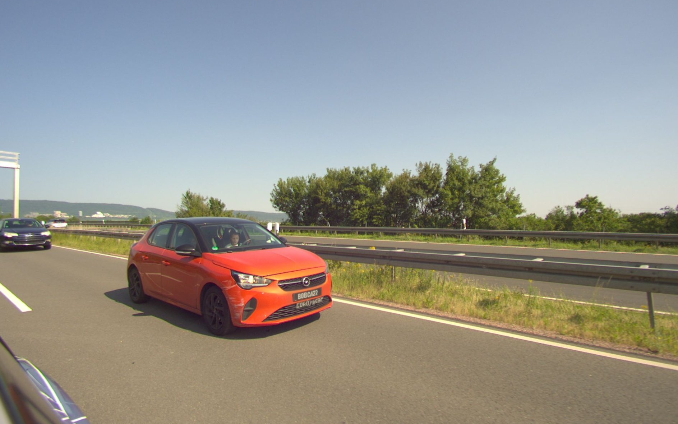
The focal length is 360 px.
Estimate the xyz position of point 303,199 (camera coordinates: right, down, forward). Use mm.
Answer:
(-3367, -1110, 34141)

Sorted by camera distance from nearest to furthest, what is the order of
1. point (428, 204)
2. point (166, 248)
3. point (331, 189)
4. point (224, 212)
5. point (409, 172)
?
point (166, 248), point (428, 204), point (409, 172), point (331, 189), point (224, 212)

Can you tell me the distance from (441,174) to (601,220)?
10078 mm

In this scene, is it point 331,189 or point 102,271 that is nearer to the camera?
point 102,271

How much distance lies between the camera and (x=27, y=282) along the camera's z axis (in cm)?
812

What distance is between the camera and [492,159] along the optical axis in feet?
84.3

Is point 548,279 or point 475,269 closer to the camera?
point 548,279

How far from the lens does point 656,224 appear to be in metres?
17.8

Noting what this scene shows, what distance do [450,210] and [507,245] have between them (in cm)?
649

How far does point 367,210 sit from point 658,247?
17.2 metres

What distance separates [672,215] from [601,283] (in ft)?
61.0

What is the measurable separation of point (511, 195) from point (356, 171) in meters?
12.2

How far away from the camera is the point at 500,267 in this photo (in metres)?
5.81

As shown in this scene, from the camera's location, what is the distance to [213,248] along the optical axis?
20.3ft

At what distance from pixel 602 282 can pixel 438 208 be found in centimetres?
2508

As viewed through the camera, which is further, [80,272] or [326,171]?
[326,171]

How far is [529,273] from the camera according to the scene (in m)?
5.46

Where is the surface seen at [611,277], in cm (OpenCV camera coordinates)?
(365, 85, 486)

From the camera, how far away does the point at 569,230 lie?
20912 millimetres

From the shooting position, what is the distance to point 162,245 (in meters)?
6.71

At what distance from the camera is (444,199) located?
25670mm

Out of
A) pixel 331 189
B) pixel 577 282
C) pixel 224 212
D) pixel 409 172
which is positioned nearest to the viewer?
pixel 577 282

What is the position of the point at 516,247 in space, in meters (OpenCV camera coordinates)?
(8.93, 1.71, 18.12)
